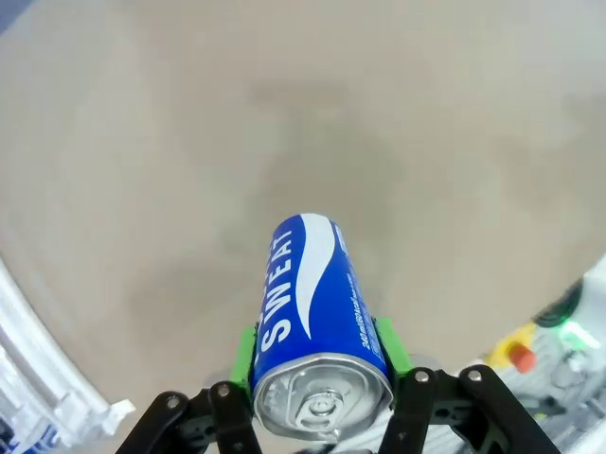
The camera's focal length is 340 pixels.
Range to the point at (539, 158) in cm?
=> Roughly 30.4 cm from the viewpoint.
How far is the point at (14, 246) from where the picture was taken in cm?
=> That's 27.2 cm.
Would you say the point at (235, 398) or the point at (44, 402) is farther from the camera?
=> The point at (44, 402) is deeper.
